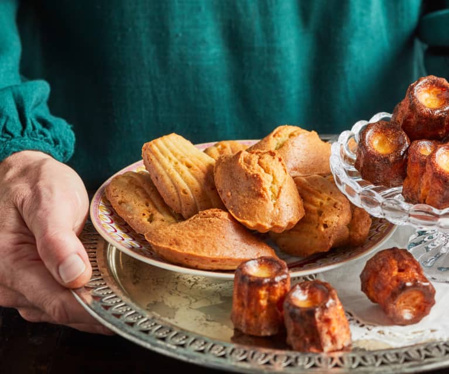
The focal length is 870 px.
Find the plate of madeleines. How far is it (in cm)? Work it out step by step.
Location: (235, 207)
Endpoints: (92, 200), (394, 226)
Span in pixels = √((394 − 92)² + (226 − 200)²) = 303 px
Physical span ≈ 20.9 cm
Depth = focal length × physical span ÷ span in pixels = 870 × 20.9 ÷ 303 = 60.0 cm
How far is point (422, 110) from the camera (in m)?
0.604
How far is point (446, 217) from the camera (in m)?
0.542
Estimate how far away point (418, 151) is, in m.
0.581
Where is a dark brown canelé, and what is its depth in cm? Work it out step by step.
Location: (260, 296)
Endpoints: (253, 335), (266, 256)
Span in pixels = √((266 − 253)² + (335 − 256)²) = 80 px
Physical span ≈ 4.7 cm
Depth = focal length × physical span ÷ span in pixels = 870 × 4.7 ÷ 80 = 51.1 cm
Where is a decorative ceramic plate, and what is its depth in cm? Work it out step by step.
Location: (146, 252)
Endpoints: (92, 222), (378, 247)
Span in pixels = √((378 − 92)² + (247 − 222)²) = 287 px
Physical span ≈ 19.8 cm
Depth = focal length × physical span ÷ span in pixels = 870 × 19.8 ÷ 287 = 60.0 cm
